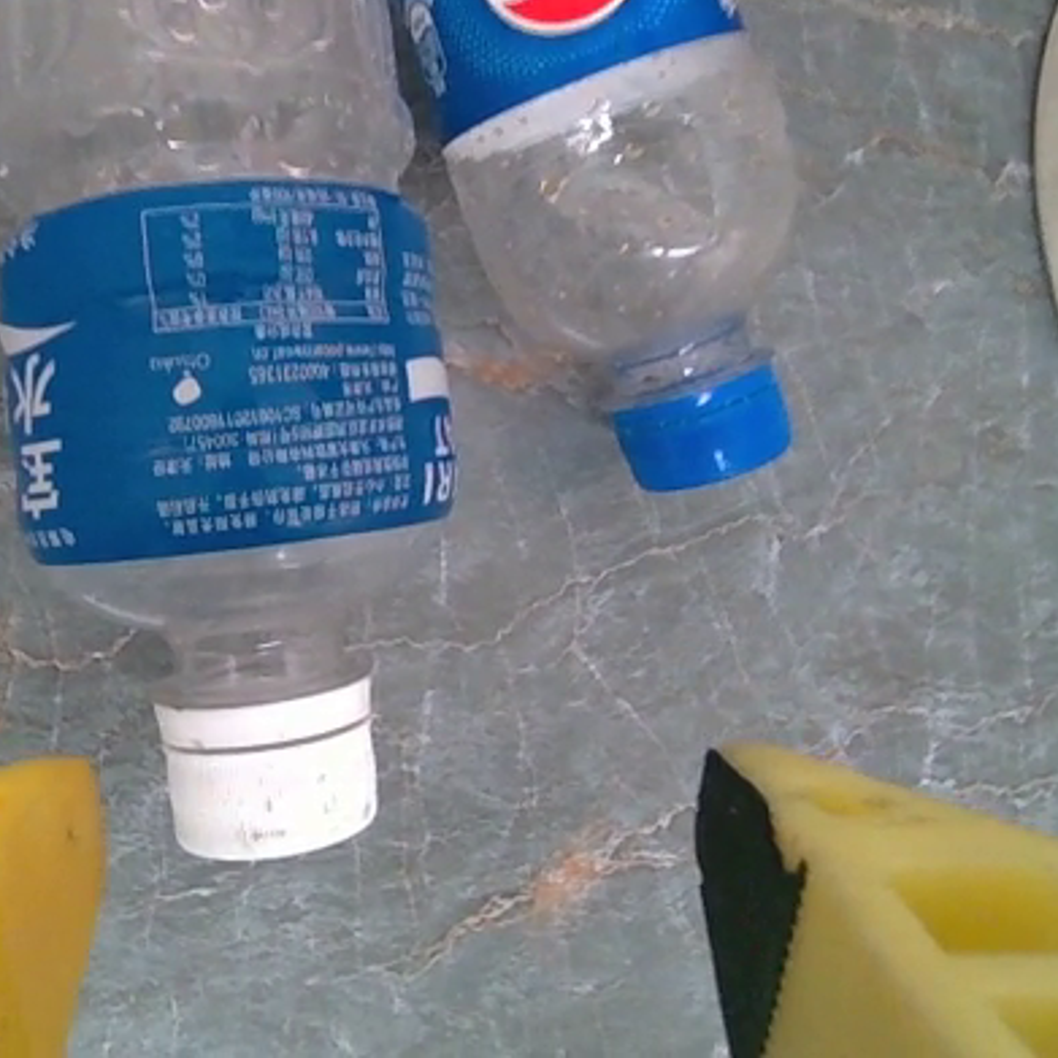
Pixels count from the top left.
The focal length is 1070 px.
Q1. An instruction says 'move ___ from the white cap at pixel (266, 769) to reach the Pepsi bottle at pixel (610, 166)' in the camera's view. Which word would make it wrong, left or right?
A1. left

Q2. Which piece, left or right, would the Pepsi bottle at pixel (610, 166) land in if the picture were sliced top to bottom at a point between the blue label at pixel (223, 377) and the Pepsi bottle at pixel (610, 166)?
A2. right

Q3. Is the white cap at pixel (266, 769)'s pixel column index in the image lower than the blue cap at pixel (704, 426)'s?
A3. yes

Q4. Imagine a barrier running down the left edge of the frame. Which would be nearer to it sideways, the blue cap at pixel (704, 426) or the blue label at pixel (223, 377)?
A4. the blue label

